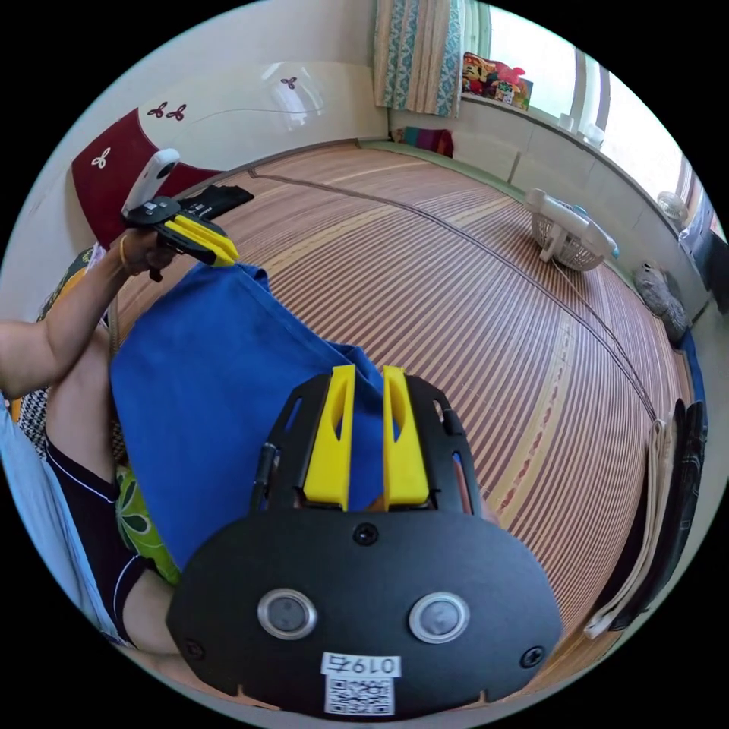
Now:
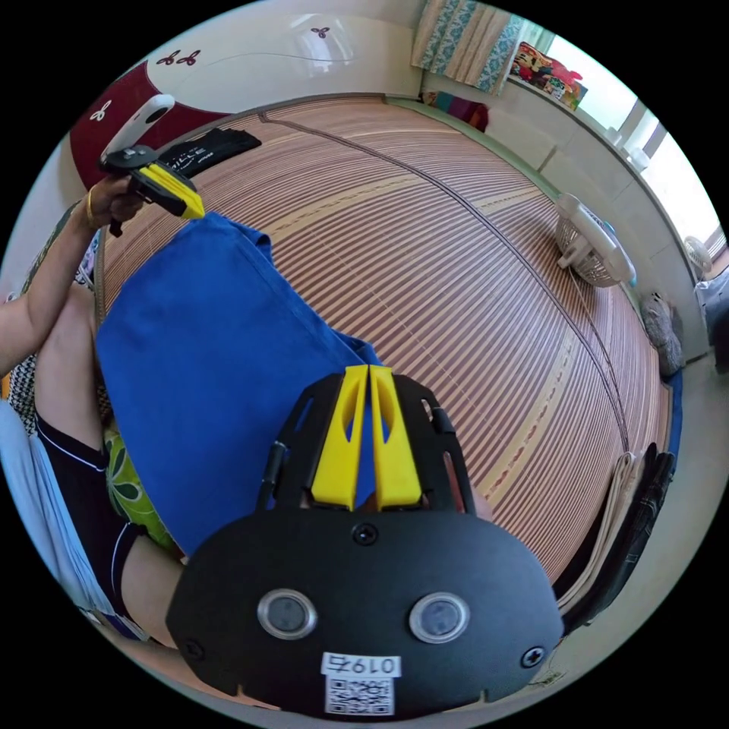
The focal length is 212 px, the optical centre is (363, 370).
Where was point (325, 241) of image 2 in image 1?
[315, 270]
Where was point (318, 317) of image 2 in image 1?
[312, 332]
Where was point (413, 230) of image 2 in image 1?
[393, 250]
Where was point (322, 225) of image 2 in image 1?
[311, 257]
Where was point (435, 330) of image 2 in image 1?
[426, 331]
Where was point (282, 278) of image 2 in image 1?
[277, 302]
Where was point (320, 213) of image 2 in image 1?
[309, 247]
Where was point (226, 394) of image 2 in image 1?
[230, 408]
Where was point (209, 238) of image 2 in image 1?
[213, 275]
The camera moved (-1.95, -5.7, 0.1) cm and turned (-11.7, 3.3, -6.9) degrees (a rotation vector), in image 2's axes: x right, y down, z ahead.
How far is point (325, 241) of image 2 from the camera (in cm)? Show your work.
In image 1: (315, 270)
Lens distortion: too large to triangulate
Depth by eye ~ 33.5 cm
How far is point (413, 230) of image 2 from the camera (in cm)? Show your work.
In image 1: (393, 250)
Lens distortion: too large to triangulate
Depth by eye ~ 36.7 cm
